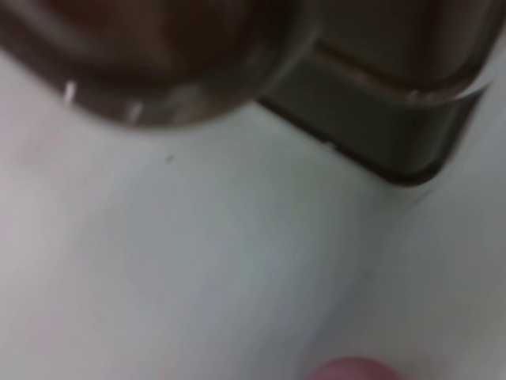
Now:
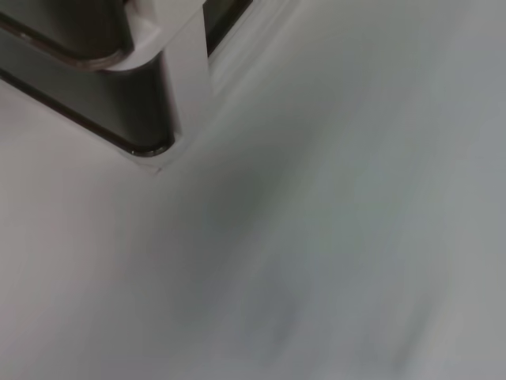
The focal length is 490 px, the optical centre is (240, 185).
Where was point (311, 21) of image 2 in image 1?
out of view
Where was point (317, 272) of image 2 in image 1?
out of view
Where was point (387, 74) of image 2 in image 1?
out of view
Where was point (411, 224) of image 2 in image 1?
out of view
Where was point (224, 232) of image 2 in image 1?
[502, 285]
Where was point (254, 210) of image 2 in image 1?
out of view
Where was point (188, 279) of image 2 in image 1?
[457, 341]
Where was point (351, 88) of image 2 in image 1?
out of view
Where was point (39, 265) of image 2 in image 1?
[280, 304]
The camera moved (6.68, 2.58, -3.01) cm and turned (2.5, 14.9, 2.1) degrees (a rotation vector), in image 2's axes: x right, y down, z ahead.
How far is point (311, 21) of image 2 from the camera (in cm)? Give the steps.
Match in image 1: out of view, so can't triangulate
Depth ≈ 31.1 cm
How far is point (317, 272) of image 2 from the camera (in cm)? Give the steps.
Match in image 1: out of view, so can't triangulate
Depth ≈ 26.6 cm
